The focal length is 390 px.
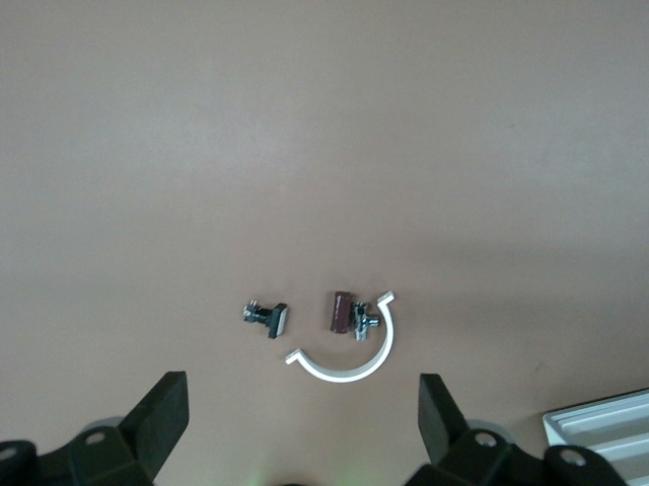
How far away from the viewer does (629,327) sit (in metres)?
0.614

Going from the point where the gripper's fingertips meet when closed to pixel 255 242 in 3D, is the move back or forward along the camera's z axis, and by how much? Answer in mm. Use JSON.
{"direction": "forward", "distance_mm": 447}

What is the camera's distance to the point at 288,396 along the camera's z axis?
64.9cm

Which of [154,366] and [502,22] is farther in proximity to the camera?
[154,366]

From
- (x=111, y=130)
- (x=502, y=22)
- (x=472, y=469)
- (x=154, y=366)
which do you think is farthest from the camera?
(x=154, y=366)

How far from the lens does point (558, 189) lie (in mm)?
583

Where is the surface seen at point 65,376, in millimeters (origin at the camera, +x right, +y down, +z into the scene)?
(-443, 218, 658)

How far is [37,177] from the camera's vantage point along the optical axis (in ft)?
1.991

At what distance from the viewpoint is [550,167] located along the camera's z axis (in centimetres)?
57.8

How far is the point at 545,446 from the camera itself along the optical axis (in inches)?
25.58

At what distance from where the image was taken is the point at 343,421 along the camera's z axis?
65.3 cm

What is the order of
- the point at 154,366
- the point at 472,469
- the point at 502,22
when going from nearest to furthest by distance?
the point at 472,469
the point at 502,22
the point at 154,366

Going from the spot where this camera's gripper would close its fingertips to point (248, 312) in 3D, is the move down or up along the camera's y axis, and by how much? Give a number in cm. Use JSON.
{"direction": "down", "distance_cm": 3.9}

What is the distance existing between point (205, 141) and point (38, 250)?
328 mm

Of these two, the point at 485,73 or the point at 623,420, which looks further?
the point at 623,420

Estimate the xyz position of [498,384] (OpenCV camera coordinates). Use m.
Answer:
(0.278, 0.223, 0.635)

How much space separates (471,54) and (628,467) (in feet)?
2.046

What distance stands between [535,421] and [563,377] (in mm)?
88

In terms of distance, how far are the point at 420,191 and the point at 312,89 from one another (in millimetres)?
219

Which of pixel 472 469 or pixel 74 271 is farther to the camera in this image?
pixel 74 271

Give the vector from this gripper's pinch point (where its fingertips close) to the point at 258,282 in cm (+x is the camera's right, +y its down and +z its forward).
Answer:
(-10.0, -0.6, 45.7)

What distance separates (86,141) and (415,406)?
0.668 meters

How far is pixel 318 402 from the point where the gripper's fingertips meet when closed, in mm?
522

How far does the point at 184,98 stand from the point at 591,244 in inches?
25.73

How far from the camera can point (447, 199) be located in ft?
1.938

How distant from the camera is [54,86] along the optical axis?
0.584 m

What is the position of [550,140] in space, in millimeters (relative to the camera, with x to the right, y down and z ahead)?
(326, -157, 572)
